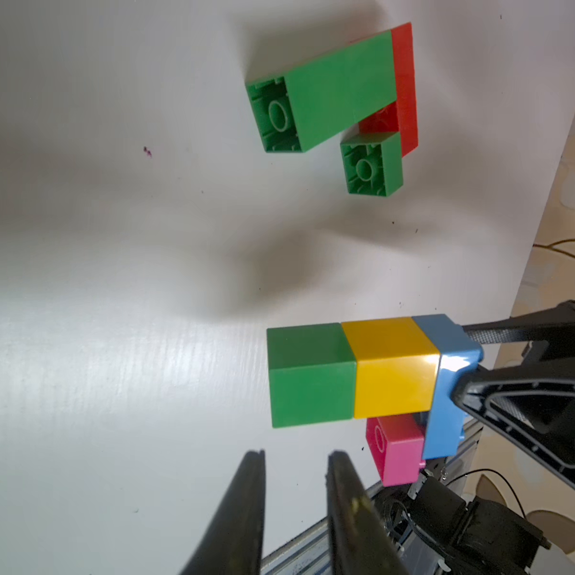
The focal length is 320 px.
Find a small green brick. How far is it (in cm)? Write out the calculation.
Position in the image: (370, 152)
Edges: (344, 166), (401, 163)
Apparent span = sqrt((401 - 344)**2 + (166 - 163)**2) = 57 px
Physical span ~ 3.6 cm
Depth = focal length * physical span / apparent span = 320 * 3.6 / 57 = 20.2 cm
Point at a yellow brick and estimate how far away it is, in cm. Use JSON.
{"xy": [396, 352], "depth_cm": 14.0}
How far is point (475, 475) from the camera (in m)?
0.68
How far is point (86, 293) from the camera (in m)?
0.13
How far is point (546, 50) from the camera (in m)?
0.38
